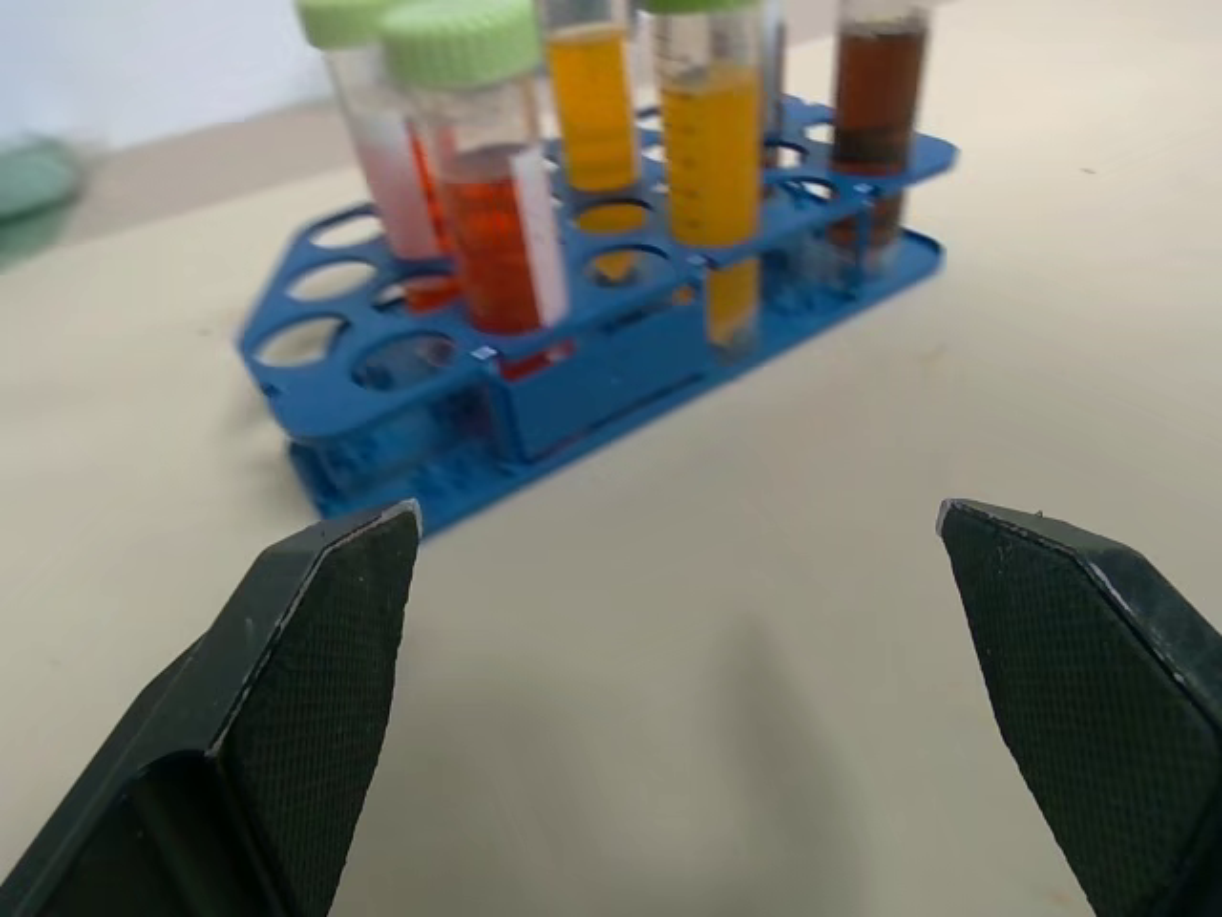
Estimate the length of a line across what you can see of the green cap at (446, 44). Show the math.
True span ≈ 3.3 cm
Edge pixels: (384, 44), (539, 44)
Span in pixels = 539 − 384 = 155 px
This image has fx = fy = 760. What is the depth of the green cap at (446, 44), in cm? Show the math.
Distance = focal length × true span / span in pixels = 760 × 3.3 / 155 = 16.2 cm
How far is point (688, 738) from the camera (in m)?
0.145
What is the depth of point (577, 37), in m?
0.244
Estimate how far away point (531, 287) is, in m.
0.200
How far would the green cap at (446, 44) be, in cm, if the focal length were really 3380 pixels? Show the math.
Distance = focal length × true span / span in pixels = 3380 × 3.3 / 155 = 72.0 cm
